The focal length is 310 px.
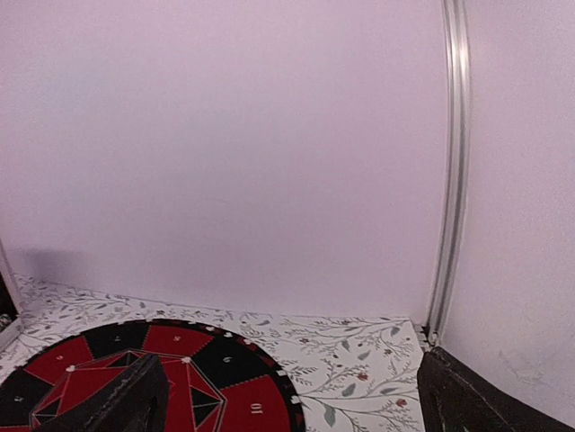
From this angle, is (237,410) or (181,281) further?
(181,281)

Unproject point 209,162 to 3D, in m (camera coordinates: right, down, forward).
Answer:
(-0.138, -0.090, 0.517)

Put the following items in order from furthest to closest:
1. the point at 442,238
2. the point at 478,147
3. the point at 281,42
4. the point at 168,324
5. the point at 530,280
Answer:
the point at 168,324, the point at 442,238, the point at 281,42, the point at 478,147, the point at 530,280

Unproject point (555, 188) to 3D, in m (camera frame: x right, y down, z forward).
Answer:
(0.262, -0.025, 0.221)

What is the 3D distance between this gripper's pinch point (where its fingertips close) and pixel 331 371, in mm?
371

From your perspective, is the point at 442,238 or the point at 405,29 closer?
the point at 405,29

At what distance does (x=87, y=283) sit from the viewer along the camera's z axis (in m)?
0.631

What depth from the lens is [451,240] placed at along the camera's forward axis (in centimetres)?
47.2

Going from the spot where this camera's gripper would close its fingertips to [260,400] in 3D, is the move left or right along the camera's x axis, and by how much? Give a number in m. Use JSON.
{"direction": "left", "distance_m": 0.039}

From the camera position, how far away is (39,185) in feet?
1.911

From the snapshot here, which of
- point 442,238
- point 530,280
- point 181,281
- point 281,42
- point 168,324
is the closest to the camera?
point 530,280

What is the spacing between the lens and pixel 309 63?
1.491ft

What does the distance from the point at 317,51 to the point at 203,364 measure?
52.5cm

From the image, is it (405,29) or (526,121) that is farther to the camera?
(405,29)

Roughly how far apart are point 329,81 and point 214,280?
1.368 ft

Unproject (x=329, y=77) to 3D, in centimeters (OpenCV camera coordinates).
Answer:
(6.4, -21.9, 45.7)

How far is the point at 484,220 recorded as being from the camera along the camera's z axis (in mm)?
384

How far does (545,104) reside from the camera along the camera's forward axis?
22.4 cm

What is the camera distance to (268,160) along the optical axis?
19.85 inches

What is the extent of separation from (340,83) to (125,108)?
0.401 m

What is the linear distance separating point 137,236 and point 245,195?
0.255 meters

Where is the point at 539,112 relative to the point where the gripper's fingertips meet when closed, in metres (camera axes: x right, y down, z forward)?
(0.264, -0.160, 0.143)

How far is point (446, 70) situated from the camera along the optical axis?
0.426 meters

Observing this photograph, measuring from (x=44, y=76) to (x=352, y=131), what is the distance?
705 millimetres

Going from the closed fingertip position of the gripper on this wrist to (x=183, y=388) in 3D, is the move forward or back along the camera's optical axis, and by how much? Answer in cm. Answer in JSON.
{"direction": "forward", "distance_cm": 27.6}

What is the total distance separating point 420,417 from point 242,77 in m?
0.568

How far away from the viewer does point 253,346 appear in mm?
470
